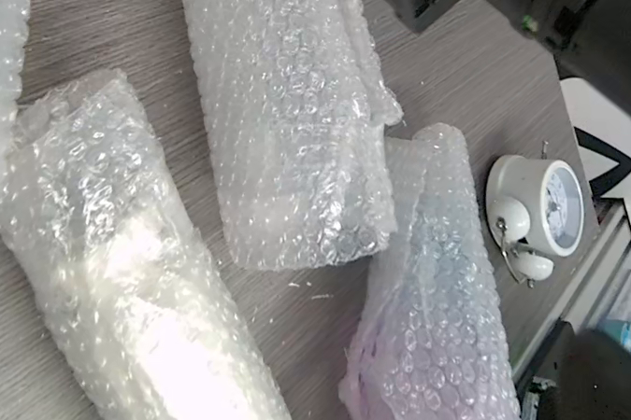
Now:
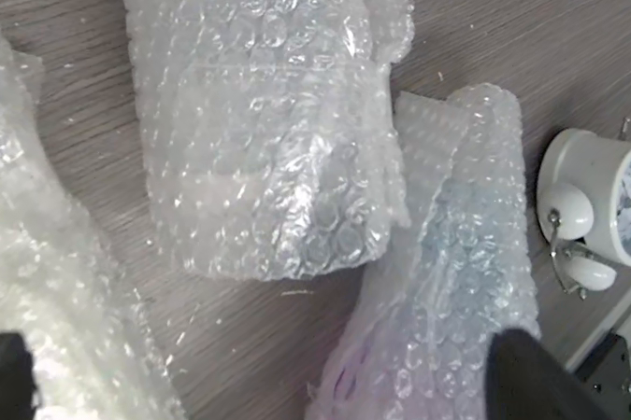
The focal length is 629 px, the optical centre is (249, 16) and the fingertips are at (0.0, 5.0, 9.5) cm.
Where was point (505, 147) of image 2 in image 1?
[458, 167]
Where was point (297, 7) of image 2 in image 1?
[324, 87]
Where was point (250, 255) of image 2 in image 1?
[304, 251]
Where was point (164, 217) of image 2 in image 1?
[240, 234]
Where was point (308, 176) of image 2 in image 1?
[337, 196]
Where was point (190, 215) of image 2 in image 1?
[260, 229]
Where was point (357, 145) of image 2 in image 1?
[365, 175]
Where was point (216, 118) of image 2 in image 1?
[277, 161]
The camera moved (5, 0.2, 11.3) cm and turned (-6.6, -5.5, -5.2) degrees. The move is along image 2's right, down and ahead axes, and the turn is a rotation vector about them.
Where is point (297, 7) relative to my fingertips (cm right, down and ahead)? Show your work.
In image 1: (324, 87)
Lens distortion: small
With the camera's turn undone = (324, 87) rotated by (6.6, 5.5, 5.2) degrees = (382, 24)
Shift in x = 382 - 297 = 85 px
Pixels from centre = 382 - 249 = 133 px
Depth = (focal length * move right - pixels from centre * move ahead) / shift = (629 * 5 - 133 * 11.3) / 85 = (3145 - 1502.9) / 85 = 1642.1 / 85 = 19.3 cm
Right of the camera = (x - centre x) * depth / focal length = (297 - 249) * 19.3 / 629 = 1.5 cm
Down from the camera = (y - centre y) * depth / focal length = (7 - 16) * 19.3 / 629 = -0.3 cm
Offset = (right, down, depth) - fingertips = (1.5, -0.3, 19.3) - (0.0, 5.0, 9.5) = (1.5, -5.3, 9.8) cm
Between the fingers? no
